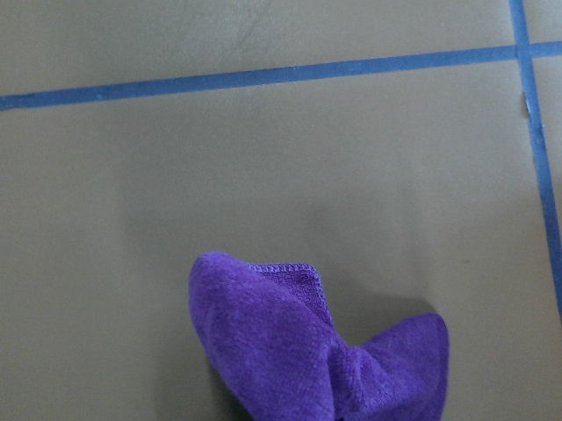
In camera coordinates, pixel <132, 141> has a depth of 263 mm.
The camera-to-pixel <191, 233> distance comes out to 262 mm.
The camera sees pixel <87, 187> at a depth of 259 mm.
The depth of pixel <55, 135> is 260 mm.
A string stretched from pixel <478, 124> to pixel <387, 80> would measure 69 mm.
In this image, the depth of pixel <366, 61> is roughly 276 mm.
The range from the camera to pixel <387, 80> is 276 mm.
